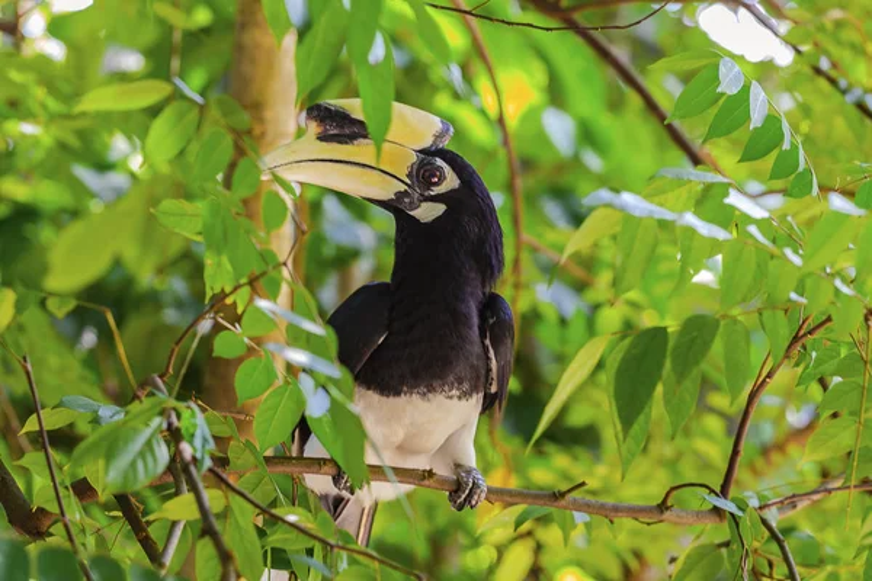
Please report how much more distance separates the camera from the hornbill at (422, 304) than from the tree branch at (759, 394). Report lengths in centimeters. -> 21.2
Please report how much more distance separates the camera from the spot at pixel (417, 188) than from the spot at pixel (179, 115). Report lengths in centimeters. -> 30.1
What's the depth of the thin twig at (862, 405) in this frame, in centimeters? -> 105.6
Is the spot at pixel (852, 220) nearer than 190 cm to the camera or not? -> yes
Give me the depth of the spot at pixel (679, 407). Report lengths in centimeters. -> 98.2
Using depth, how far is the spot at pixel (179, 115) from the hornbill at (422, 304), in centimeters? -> 38.4
